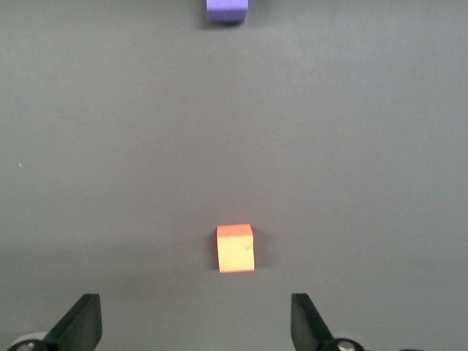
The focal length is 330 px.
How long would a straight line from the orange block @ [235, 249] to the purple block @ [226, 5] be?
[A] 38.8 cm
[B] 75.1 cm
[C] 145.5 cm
A
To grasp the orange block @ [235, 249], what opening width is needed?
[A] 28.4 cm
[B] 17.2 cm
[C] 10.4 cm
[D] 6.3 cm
D
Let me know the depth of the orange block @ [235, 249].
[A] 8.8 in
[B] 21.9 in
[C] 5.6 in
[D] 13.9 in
B
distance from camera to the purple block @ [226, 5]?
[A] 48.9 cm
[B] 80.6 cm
A
